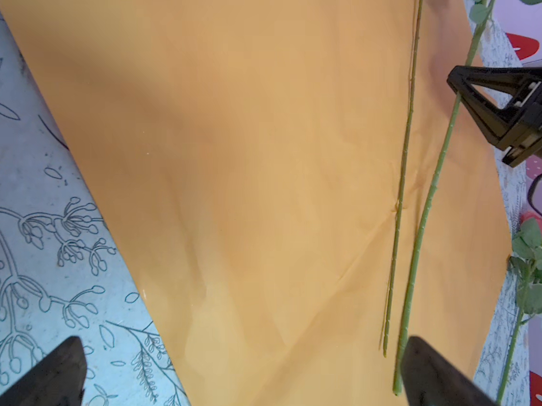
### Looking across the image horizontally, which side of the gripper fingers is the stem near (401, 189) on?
right

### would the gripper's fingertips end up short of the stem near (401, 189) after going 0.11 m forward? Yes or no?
yes

